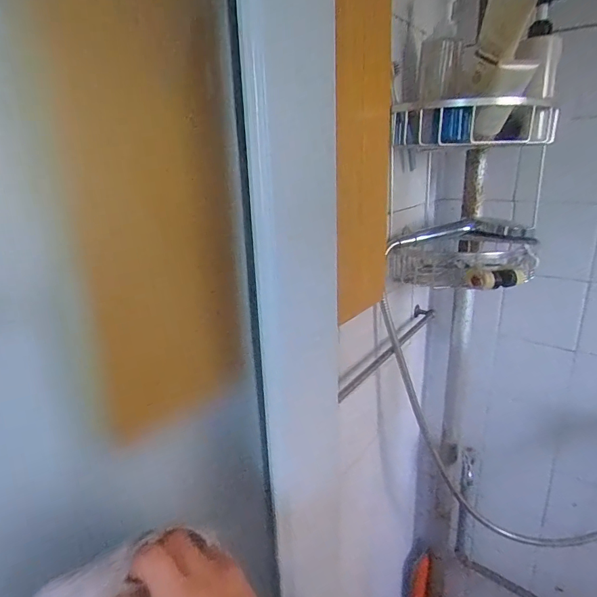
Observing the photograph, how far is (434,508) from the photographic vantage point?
1.083 m

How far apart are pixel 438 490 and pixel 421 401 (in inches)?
9.44

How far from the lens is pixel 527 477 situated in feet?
3.208

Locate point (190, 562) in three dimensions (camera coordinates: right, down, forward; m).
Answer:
(-0.074, 0.180, 0.285)

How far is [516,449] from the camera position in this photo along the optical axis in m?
0.985

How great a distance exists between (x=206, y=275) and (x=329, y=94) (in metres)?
0.197

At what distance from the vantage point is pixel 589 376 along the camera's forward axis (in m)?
0.845

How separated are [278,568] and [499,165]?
2.681ft

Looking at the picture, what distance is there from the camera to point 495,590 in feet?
3.520

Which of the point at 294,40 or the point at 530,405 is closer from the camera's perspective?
the point at 294,40

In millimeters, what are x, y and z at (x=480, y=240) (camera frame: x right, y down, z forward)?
(361, -115, 829)

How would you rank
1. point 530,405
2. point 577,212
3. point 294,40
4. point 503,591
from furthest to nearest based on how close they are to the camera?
point 503,591
point 530,405
point 577,212
point 294,40

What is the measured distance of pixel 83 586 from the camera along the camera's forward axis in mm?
248

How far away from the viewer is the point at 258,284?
13.50 inches

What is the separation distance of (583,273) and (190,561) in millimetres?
907

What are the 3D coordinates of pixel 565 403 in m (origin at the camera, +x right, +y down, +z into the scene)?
(0.573, 0.224, 0.897)

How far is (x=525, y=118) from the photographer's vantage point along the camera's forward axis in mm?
637

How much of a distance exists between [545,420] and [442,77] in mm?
754

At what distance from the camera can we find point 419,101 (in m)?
0.683

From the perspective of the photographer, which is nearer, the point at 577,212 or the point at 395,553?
the point at 577,212

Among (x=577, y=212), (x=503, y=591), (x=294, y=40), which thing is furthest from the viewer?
(x=503, y=591)

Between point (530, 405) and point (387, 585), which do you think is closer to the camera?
point (530, 405)

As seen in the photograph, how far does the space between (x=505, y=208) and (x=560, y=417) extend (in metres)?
0.472
